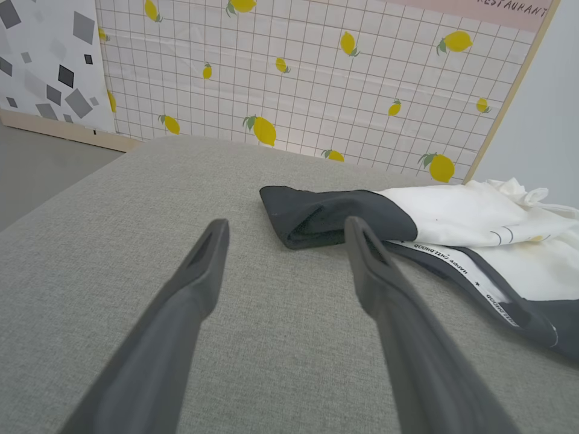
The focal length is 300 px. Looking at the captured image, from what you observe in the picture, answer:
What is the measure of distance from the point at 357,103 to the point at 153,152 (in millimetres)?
657

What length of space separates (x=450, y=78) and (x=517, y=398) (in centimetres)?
83.7

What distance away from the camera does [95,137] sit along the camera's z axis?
1051 millimetres

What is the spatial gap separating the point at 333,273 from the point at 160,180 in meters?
0.228

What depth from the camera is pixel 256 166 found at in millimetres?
399

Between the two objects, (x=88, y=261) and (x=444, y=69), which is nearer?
(x=88, y=261)

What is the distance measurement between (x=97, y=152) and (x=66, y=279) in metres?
1.040

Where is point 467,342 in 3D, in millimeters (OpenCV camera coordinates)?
(131, 92, 221)

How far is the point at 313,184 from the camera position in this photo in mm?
370

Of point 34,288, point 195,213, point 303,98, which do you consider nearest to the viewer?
point 34,288

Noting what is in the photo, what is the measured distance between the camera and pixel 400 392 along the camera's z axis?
0.064 metres

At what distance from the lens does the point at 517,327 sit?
9.03 inches

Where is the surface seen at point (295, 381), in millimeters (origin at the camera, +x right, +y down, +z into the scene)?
(4, 102, 185)

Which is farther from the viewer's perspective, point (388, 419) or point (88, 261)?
point (88, 261)

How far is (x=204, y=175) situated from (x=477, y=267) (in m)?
0.307

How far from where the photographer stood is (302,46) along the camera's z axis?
0.802m

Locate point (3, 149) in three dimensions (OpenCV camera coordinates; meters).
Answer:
(-1.043, -0.246, 0.978)

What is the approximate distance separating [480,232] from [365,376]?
205 millimetres

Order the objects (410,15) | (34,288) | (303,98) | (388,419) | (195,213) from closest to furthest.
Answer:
(388,419) < (34,288) < (195,213) < (410,15) < (303,98)

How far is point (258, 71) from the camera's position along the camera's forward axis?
85.3 centimetres

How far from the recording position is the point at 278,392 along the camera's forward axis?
7.03 inches

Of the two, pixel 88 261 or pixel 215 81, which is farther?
pixel 215 81

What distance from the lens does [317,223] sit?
25.0 cm
